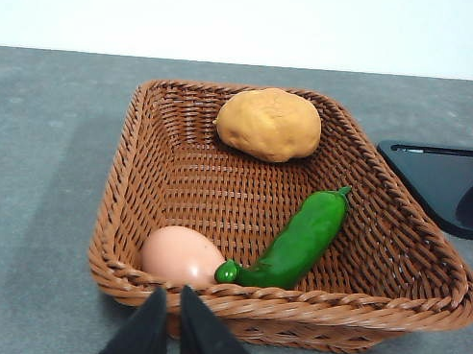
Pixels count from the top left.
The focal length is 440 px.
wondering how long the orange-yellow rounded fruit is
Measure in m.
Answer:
0.089 metres
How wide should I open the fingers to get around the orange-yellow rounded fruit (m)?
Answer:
0.062 metres
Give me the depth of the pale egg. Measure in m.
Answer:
0.241 metres
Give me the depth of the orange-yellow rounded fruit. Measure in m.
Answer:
0.371 metres
